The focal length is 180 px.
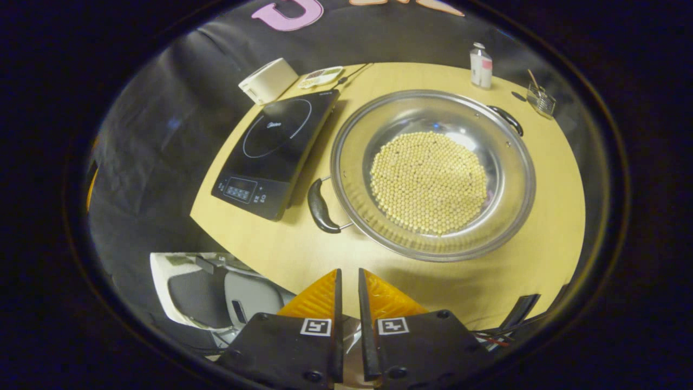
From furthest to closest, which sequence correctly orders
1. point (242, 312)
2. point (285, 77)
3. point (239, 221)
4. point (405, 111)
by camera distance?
1. point (242, 312)
2. point (285, 77)
3. point (239, 221)
4. point (405, 111)

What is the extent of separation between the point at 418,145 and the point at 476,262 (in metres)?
0.242

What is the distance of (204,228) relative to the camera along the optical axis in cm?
42.5

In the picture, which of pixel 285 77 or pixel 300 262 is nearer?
pixel 300 262

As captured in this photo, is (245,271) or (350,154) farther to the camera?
(245,271)

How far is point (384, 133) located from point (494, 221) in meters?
0.254

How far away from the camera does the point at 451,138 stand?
26.0 cm

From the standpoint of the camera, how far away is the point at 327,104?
1.082 ft

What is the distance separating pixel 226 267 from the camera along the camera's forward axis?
0.902 metres

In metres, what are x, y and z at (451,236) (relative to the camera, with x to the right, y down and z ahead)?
(0.148, 0.060, 0.210)

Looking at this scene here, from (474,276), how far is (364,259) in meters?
0.175

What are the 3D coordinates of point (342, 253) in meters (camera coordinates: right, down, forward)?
(-0.006, 0.095, 0.263)

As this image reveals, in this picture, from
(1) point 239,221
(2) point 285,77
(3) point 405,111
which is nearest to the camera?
(3) point 405,111

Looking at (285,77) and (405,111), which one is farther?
(285,77)

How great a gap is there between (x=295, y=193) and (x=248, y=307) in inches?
41.84

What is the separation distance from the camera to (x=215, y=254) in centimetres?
93.5

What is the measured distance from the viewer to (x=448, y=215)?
0.224 metres

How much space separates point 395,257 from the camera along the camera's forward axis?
0.772ft

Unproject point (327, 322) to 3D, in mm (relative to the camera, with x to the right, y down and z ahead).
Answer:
(-10, 67, 64)

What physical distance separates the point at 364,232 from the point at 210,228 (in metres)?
0.495

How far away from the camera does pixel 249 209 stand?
293mm

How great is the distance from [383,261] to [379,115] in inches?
11.02

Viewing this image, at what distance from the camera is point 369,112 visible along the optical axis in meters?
0.270
